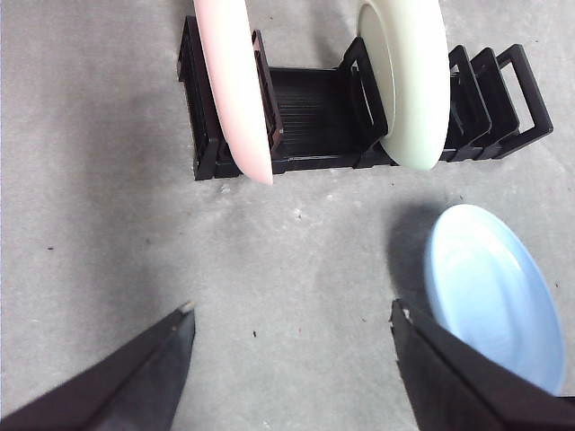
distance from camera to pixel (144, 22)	0.41 m.
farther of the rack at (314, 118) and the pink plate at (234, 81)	The rack.
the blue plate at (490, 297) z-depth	0.46 m.
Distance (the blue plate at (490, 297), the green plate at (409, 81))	0.28 m.
